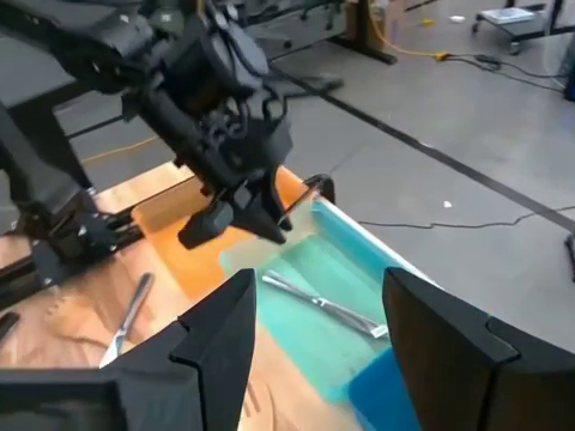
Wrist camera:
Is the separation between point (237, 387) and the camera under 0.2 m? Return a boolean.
True

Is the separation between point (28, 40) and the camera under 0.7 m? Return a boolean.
True

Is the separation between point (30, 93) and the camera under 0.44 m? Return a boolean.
False

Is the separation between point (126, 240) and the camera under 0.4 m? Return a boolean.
False

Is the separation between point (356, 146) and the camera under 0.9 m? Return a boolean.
False

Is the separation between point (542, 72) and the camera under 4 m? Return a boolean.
True

